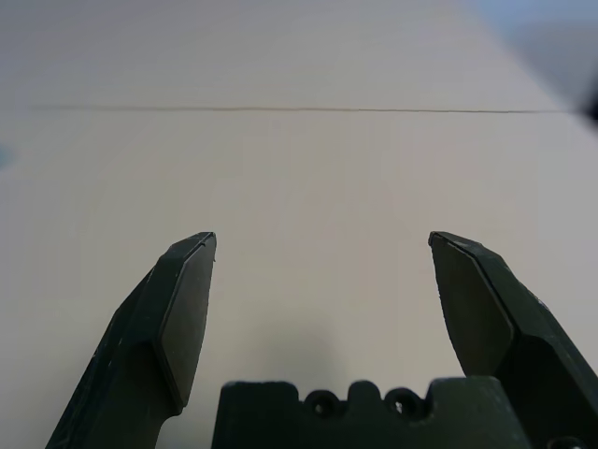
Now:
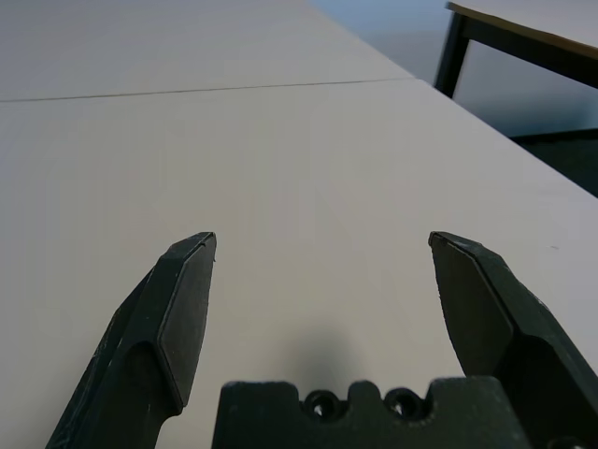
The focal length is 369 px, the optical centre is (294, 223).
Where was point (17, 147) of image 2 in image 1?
[174, 159]
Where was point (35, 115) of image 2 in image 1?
[189, 125]
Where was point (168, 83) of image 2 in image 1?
[304, 98]
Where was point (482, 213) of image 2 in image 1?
out of view
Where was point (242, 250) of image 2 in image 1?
[356, 310]
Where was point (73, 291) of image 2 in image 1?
[209, 322]
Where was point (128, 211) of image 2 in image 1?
[258, 246]
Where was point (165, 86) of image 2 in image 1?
[301, 101]
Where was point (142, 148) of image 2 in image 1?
[275, 174]
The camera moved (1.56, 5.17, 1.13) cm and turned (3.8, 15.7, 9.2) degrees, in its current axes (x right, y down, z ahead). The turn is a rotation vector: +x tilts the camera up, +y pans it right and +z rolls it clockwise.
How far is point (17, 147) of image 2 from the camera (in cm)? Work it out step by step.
Match in image 1: (174, 159)
Lens distortion: small
Without the rotation = (174, 159) rotated by (-3.8, -15.7, -9.2) degrees = (41, 208)
Disparity in y = 208 - 147 = 61 px
Pixels from centre = 208 - 223 = -15 px
Depth = (focal length * move down - pixels from centre * move ahead) / disparity = (369 * 5.17 - (-15) * 1.13) / 61 = (1907.73 - (-16.95)) / 61 = 1924.68 / 61 = 31.6 cm
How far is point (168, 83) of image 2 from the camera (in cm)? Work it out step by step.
Match in image 1: (304, 98)
Lens distortion: small
Without the rotation = (304, 98) rotated by (-3.8, -15.7, -9.2) degrees = (183, 129)
Disparity in y = 129 - 83 = 46 px
Pixels from centre = 129 - 223 = -94 px
Depth = (focal length * move down - pixels from centre * move ahead) / disparity = (369 * 5.17 - (-94) * 1.13) / 46 = (1907.73 - (-106.22)) / 46 = 2013.95 / 46 = 43.8 cm
